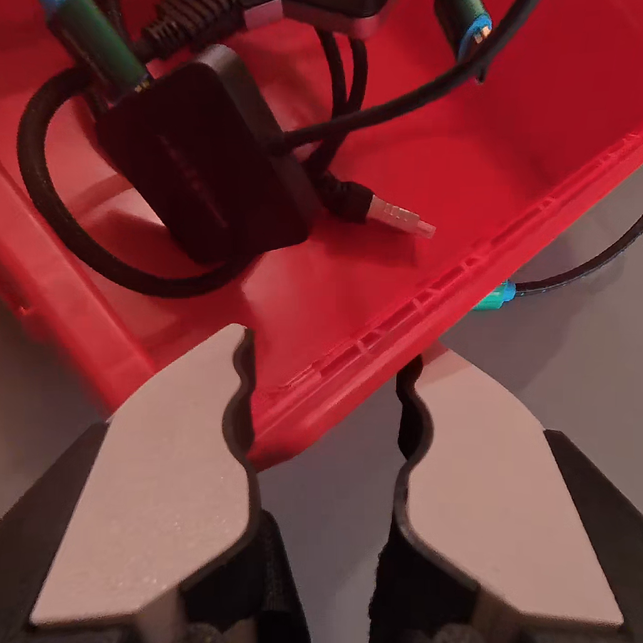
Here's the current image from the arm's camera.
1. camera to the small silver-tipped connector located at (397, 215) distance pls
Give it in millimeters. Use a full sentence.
In this image, the depth of the small silver-tipped connector located at (397, 215) is roughly 234 millimeters.
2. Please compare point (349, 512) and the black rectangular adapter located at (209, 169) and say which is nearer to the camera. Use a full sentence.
Of point (349, 512) and the black rectangular adapter located at (209, 169), the one in front from the camera's view is the black rectangular adapter located at (209, 169).
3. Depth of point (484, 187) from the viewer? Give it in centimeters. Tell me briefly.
In camera coordinates, point (484, 187) has a depth of 27.9 centimeters.
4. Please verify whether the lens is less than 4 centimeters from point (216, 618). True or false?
False.
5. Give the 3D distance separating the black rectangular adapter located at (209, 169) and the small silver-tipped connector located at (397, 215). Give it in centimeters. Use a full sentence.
The actual distance between the black rectangular adapter located at (209, 169) and the small silver-tipped connector located at (397, 215) is close to 10.0 centimeters.
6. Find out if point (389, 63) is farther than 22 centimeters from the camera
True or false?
True.
